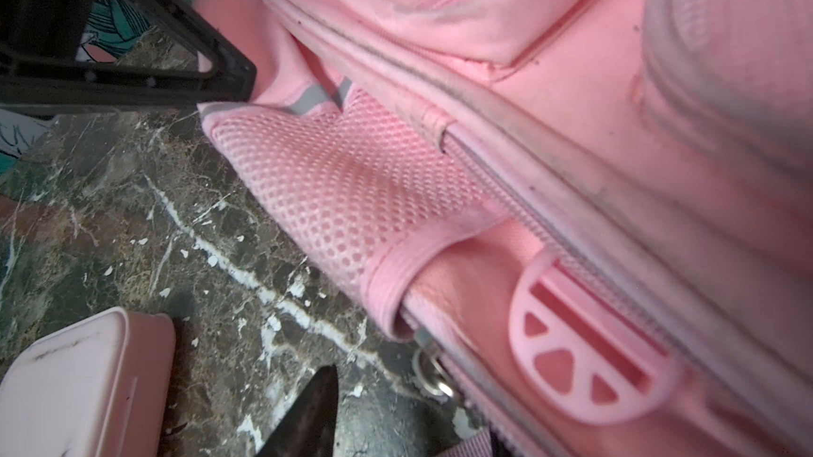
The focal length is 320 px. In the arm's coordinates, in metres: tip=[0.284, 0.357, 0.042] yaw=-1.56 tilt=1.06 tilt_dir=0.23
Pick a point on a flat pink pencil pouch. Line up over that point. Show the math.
Flat pink pencil pouch: pixel (68, 392)
Spot straight below the gripper: (432, 387)
Offset right in the picture ≈ -0.160 m
Offset up in the picture ≈ 0.001 m
Picture right, in the arm's axes = (cos(yaw), sin(yaw)) = (cos(-1.56), sin(-1.56)) = (0.011, -1.000)
Picture up, in the arm's axes = (-sin(yaw), cos(yaw)) = (1.000, 0.011)
Move = offset right · picture right + offset up · picture up = -0.160 · (0.011, -1.000) + 0.001 · (1.000, 0.011) = (-0.001, 0.160) m
New position = tip + move = (0.284, 0.357) + (-0.001, 0.160) = (0.283, 0.517) m
Distance to move = √((-0.001)² + 0.160²) = 0.160 m
Lined up before the move (within 0.02 m)? 0.160 ≥ 0.02, so no
